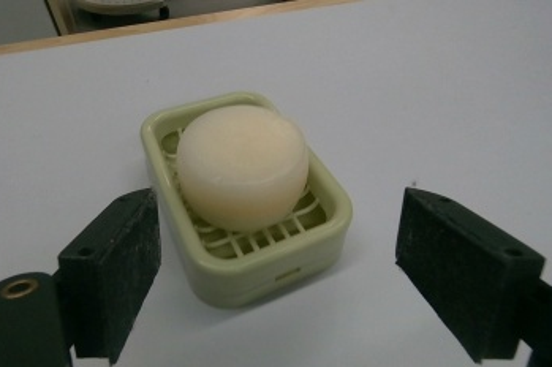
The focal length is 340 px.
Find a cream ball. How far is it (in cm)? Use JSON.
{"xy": [242, 155], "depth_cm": 16.1}
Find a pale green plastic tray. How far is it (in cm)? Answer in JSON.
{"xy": [241, 264], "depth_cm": 14.4}
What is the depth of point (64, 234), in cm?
18.9
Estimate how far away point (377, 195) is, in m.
0.211
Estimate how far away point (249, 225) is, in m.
0.162
